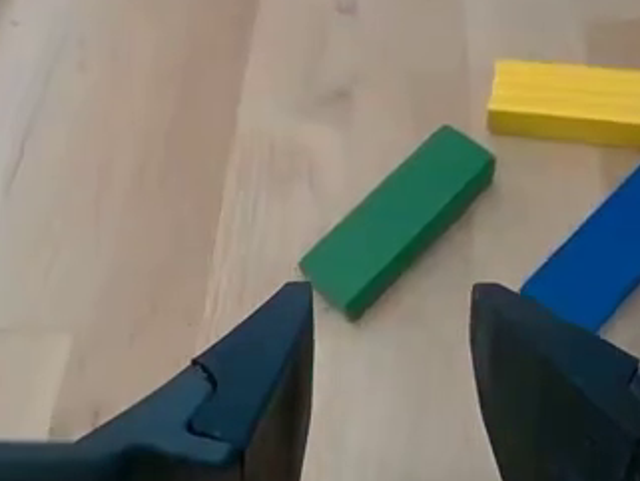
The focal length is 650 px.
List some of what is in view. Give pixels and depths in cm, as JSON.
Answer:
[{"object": "green bar", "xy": [399, 218], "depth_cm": 21.7}, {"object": "dark blue bar", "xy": [623, 236], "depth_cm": 20.1}, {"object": "yellow bar", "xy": [599, 100], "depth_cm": 22.2}]

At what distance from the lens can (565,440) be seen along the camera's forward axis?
7.3cm

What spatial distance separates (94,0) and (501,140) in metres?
0.21

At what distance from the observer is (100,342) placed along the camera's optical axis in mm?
231

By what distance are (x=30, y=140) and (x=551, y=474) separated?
0.865 ft

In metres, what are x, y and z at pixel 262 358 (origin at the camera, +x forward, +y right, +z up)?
(0.078, -0.007, -0.014)

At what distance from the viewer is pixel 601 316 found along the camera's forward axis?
192mm

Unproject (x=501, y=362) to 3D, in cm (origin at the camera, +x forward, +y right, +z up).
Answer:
(9.2, 2.6, -1.7)

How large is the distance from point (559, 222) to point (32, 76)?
0.787 feet

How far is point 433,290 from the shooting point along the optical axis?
8.54 inches

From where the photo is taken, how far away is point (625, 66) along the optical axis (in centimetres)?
24.2

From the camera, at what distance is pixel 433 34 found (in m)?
0.27

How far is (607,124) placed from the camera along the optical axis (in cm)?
22.0

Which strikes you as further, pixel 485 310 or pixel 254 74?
pixel 254 74

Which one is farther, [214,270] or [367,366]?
[214,270]

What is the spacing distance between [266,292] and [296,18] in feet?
0.43

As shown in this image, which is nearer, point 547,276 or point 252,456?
point 252,456

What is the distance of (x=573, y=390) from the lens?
0.230ft
